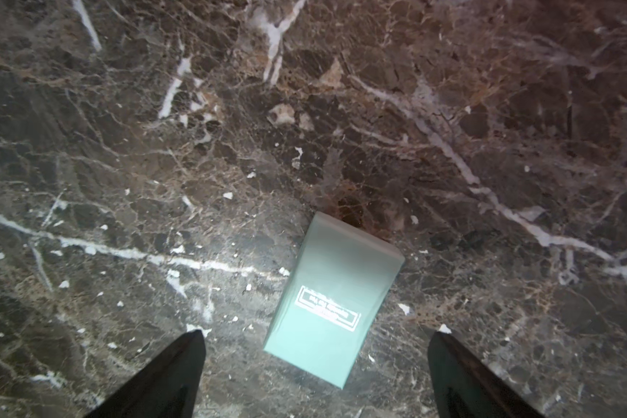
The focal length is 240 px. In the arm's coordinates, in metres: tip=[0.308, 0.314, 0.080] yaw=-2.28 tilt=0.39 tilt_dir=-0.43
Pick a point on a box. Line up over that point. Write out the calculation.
Box: pixel (348, 265)
Spot straight below the gripper: (323, 301)
Gap right in the image ≈ 0.013 m
Gap up in the image ≈ 0.019 m
Image right, in the arm's axes = (cos(yaw), sin(yaw)) = (cos(-2.28), sin(-2.28)) = (-0.651, -0.759)
Image up, in the arm's axes = (-sin(yaw), cos(yaw)) = (0.759, -0.651)
Move = gap right * image right + gap up * image up = 0.013 * (-0.651, -0.759) + 0.019 * (0.759, -0.651) = (0.006, -0.022) m
Goal = tip + move = (0.308, 0.314) + (0.006, -0.022) = (0.314, 0.292) m
Distance to move = sqrt(0.006^2 + (-0.022)^2) = 0.023 m
Lined up before moving (within 0.02 m)? 0.023 >= 0.02, so no
